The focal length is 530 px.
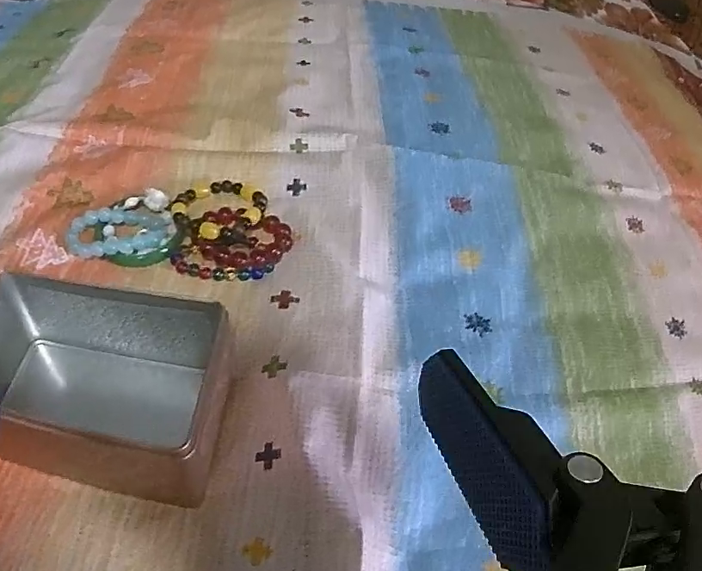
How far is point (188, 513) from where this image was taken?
0.254m

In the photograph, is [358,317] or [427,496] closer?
[427,496]

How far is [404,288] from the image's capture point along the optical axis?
14.95 inches

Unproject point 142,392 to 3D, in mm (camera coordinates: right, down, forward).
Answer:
(-123, 67, 299)

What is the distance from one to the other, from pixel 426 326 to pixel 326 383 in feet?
0.291

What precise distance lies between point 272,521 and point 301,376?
89mm

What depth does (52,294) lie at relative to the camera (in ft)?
0.899

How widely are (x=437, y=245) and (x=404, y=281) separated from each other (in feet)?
0.152

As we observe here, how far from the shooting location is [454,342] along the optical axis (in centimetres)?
35.6

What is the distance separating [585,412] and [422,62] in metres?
0.447

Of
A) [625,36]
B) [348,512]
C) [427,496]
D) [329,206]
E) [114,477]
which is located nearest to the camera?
[114,477]

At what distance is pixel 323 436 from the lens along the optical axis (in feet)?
0.945

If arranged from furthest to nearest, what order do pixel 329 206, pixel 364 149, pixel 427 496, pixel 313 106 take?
pixel 313 106, pixel 364 149, pixel 329 206, pixel 427 496

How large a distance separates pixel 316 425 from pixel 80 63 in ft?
1.674

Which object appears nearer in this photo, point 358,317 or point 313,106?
point 358,317

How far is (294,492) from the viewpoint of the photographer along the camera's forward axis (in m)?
0.267

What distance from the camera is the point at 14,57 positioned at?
53.3 centimetres

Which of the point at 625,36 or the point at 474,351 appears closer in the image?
the point at 474,351

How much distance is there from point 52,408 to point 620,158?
23.00 inches

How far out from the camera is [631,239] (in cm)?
44.8

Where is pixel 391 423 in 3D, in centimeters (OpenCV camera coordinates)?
(2.6, 8.1, 30.6)

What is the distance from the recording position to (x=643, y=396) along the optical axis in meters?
0.341

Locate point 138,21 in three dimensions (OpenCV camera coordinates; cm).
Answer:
(-27.3, -35.4, 60.3)
